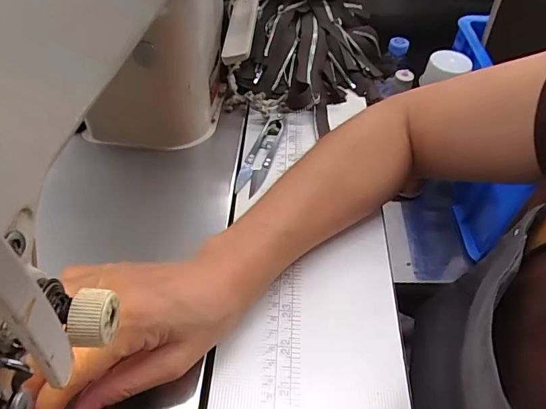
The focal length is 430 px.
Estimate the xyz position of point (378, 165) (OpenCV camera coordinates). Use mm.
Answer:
(77, -29, 320)

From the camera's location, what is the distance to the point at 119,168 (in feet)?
1.264

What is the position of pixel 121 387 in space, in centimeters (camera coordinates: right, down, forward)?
(-7.9, 9.6, 22.3)

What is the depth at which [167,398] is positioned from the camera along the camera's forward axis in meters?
0.241

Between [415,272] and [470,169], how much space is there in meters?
0.342

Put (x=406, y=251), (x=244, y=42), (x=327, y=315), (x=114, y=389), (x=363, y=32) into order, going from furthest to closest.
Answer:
(x=406, y=251) > (x=363, y=32) > (x=244, y=42) > (x=327, y=315) > (x=114, y=389)

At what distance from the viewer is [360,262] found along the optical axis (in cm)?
32.4

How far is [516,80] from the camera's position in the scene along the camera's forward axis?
0.301 meters

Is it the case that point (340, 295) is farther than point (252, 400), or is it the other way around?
point (340, 295)

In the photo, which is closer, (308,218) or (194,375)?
(194,375)

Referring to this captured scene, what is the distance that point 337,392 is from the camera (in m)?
0.261

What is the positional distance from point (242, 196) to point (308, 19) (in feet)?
0.897

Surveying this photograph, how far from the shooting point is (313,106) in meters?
0.434

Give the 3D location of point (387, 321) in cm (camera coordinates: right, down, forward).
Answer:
(7.9, 8.1, 30.1)

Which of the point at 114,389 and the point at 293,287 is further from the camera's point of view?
the point at 293,287

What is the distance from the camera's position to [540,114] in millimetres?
266

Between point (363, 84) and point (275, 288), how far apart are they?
0.883 feet

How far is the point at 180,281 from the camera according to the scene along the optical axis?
242 mm

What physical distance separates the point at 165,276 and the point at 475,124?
0.231 m

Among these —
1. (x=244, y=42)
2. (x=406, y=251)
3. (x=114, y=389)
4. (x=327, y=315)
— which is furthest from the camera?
(x=406, y=251)

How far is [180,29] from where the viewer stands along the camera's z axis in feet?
1.131

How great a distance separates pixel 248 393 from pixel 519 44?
722 millimetres

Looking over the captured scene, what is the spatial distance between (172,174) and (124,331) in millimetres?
201
